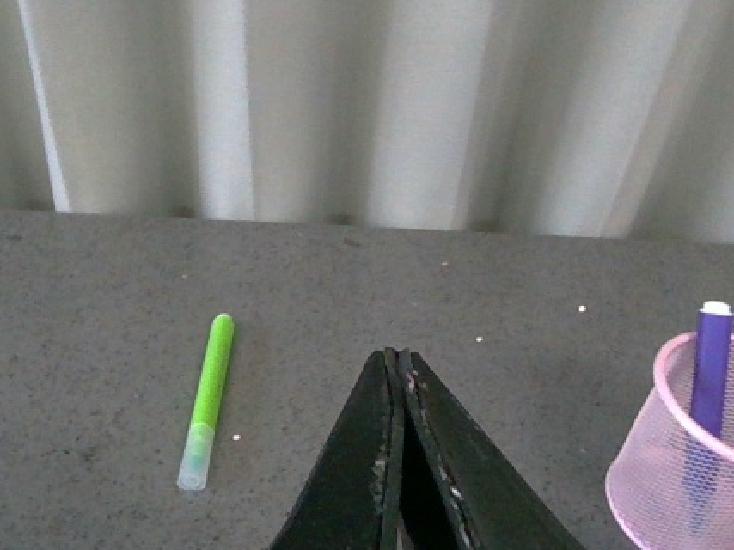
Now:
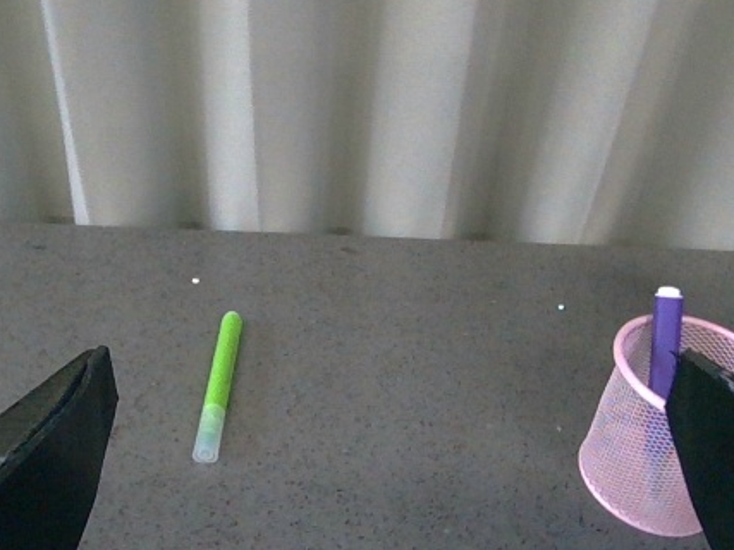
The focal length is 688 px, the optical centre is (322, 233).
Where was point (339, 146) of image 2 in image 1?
[342, 130]
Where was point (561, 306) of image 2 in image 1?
[582, 308]
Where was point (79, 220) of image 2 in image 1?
[59, 207]
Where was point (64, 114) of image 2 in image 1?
[39, 92]
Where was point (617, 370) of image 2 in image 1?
[656, 394]
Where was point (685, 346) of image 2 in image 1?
[732, 368]
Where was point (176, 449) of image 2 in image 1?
[159, 473]
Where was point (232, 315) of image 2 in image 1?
[224, 318]
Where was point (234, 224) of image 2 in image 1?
[227, 212]
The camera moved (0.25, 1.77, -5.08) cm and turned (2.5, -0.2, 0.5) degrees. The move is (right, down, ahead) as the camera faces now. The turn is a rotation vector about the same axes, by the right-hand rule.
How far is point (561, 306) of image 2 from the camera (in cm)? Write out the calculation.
Same point in image 1: (582, 308)
Lens distortion: small
Without the rotation = (582, 308) rotated by (-2.5, 0.2, -0.5) degrees = (587, 336)
Disparity in y = 336 - 306 = 30 px
Pixels from centre = 336 - 233 = 103 px
Depth = (focal length * move down - pixels from centre * move ahead) / disparity = (688 * 1.77 - 103 * (-5.08)) / 30 = (1217.76 - (-523.24)) / 30 = 1741 / 30 = 58.0 cm
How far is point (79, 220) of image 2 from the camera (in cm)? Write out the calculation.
Same point in image 1: (59, 207)
Lens distortion: small
Without the rotation = (59, 207) rotated by (-2.5, 0.2, -0.5) degrees = (62, 239)
Disparity in y = 239 - 220 = 19 px
Pixels from centre = 239 - 233 = 6 px
Depth = (focal length * move down - pixels from centre * move ahead) / disparity = (688 * 1.77 - 6 * (-5.08)) / 19 = (1217.76 - (-30.48)) / 19 = 1248.24 / 19 = 65.7 cm
